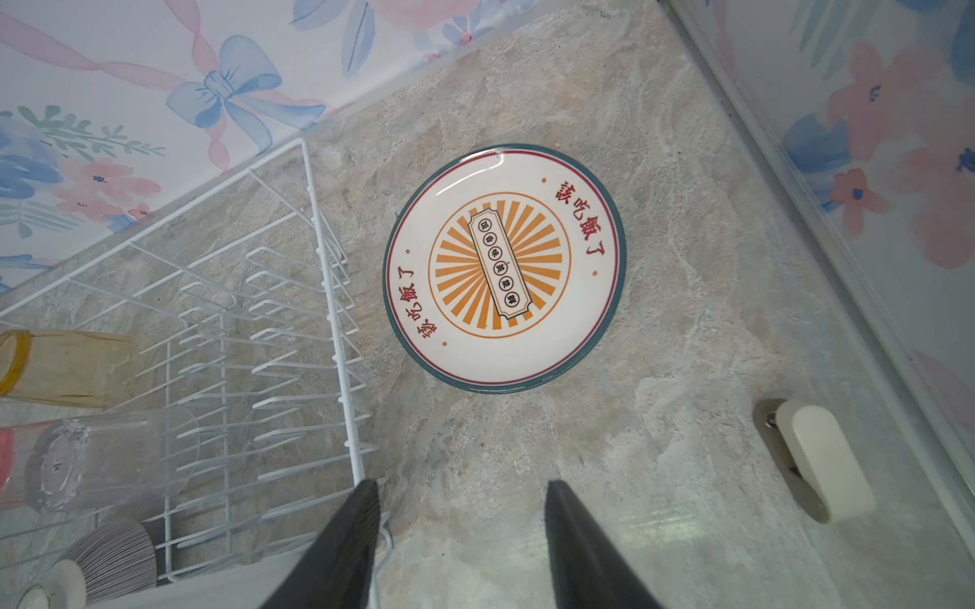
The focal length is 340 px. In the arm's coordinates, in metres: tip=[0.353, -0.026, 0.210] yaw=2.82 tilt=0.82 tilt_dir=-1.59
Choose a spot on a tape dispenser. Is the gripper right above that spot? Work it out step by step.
Tape dispenser: at (818, 463)
Going straight down, the gripper lands at: (532, 446)
Gap right in the picture ≈ 0.163 m
Gap up in the picture ≈ -0.004 m
Picture right, in the arm's axes = (cos(yaw), sin(yaw)) = (cos(2.82), sin(2.82)) = (-0.949, 0.316)
Picture up, in the arm's axes = (-sin(yaw), cos(yaw)) = (-0.316, -0.949)
Move = gap right × picture right + gap up × picture up = 0.163 × (-0.949, 0.316) + (-0.004) × (-0.316, -0.949) = (-0.153, 0.055) m
Target = tip + move = (0.353, -0.026) + (-0.153, 0.055) = (0.200, 0.029) m
Length of the move = √((-0.153)² + 0.055²) = 0.163 m
Lined up (within 0.02 m)? 0.163 ≥ 0.02, so no
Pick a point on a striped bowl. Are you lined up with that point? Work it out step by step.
Striped bowl: at (113, 559)
Going straight down, the gripper lands at: (532, 446)
Gap right in the picture ≈ -0.376 m
Gap up in the picture ≈ -0.093 m
Picture right, in the arm's axes = (cos(yaw), sin(yaw)) = (cos(2.82), sin(2.82)) = (-0.949, 0.316)
Picture up, in the arm's axes = (-sin(yaw), cos(yaw)) = (-0.316, -0.949)
Move = gap right × picture right + gap up × picture up = -0.376 × (-0.949, 0.316) + (-0.093) × (-0.316, -0.949) = (0.386, -0.031) m
Target = tip + move = (0.353, -0.026) + (0.386, -0.031) = (0.739, -0.057) m
Length of the move = √(0.386² + (-0.031)²) = 0.387 m
Lined up (within 0.02 m)? 0.387 ≥ 0.02, so no
